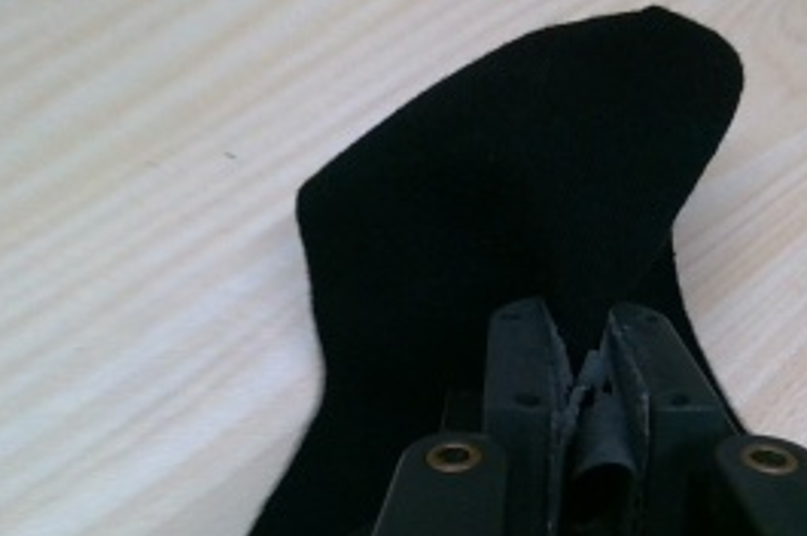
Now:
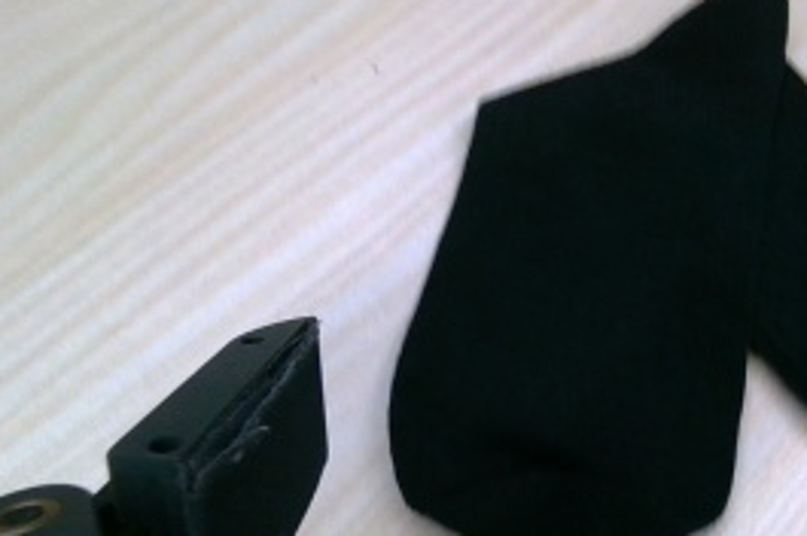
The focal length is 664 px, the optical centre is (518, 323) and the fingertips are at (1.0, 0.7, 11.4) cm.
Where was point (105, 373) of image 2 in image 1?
out of view
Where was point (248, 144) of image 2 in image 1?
[57, 243]
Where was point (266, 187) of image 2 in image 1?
[70, 301]
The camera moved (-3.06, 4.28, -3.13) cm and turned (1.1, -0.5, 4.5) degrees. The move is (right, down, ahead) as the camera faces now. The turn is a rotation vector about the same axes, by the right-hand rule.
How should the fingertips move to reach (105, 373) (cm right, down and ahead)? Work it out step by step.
In image 1: out of view, so can't triangulate
Depth by eye ≈ 15.7 cm
Right of the camera = (x - centre x) × depth / focal length = (105 - 518) × 15.7 / 664 = -9.8 cm
Down from the camera = (y - centre y) × depth / focal length = (373 - 323) × 15.7 / 664 = 1.2 cm
From the fingertips = (right, down, depth) - fingertips = (-9.8, 1.2, 15.7) - (1.0, 0.7, 11.4) = (-10.8, 0.5, 4.3) cm
If I closed now, would that point be between the fingertips? no
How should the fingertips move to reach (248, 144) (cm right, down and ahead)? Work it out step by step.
In image 1: (57, 243)
Lens distortion: small
With the camera's turn undone = (57, 243) rotated by (-1.1, 0.5, -4.5) degrees = (62, 292)
Disparity in x = 62 - 248 = -186 px
Pixels from centre = 62 - 518 = -456 px
Depth = (focal length × move right - pixels from centre × move ahead) / disparity = (664 × (-3.06) - (-456) × (-3.13)) / (-186) = (-2031.84 - 1427.28) / (-186) = -3459.12 / (-186) = 18.6 cm
Right of the camera = (x - centre x) × depth / focal length = (248 - 518) × 18.6 / 664 = -7.6 cm
Down from the camera = (y - centre y) × depth / focal length = (144 - 323) × 18.6 / 664 = -5.0 cm
From the fingertips = (right, down, depth) - fingertips = (-7.6, -5.0, 18.6) - (1.0, 0.7, 11.4) = (-8.6, -5.7, 7.2) cm
If I closed now, would that point be between the fingertips? no
